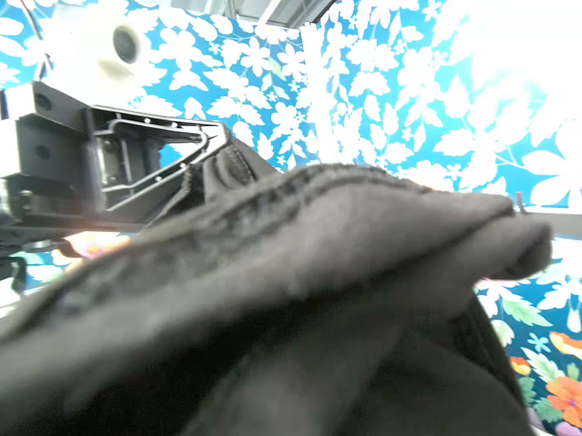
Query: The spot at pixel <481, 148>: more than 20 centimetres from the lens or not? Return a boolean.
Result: true
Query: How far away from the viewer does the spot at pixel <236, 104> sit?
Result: The range from the camera to the spot at pixel <236, 104> is 70.5 centimetres.
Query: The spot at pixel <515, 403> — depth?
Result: The spot at pixel <515, 403> appears at a camera distance of 5.8 centimetres.
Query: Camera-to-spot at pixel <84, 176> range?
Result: The spot at pixel <84, 176> lies at roughly 15.9 centimetres from the camera.
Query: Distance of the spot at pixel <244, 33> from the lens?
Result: The spot at pixel <244, 33> is at a depth of 70.5 centimetres.
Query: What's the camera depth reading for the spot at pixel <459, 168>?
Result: The spot at pixel <459, 168> lies at roughly 46.5 centimetres from the camera.
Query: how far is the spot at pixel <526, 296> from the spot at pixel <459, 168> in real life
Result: Going straight from the spot at pixel <459, 168> to the spot at pixel <526, 296> covers 26.3 centimetres.
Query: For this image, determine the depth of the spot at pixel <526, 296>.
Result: The spot at pixel <526, 296> sits 41.4 centimetres from the camera.
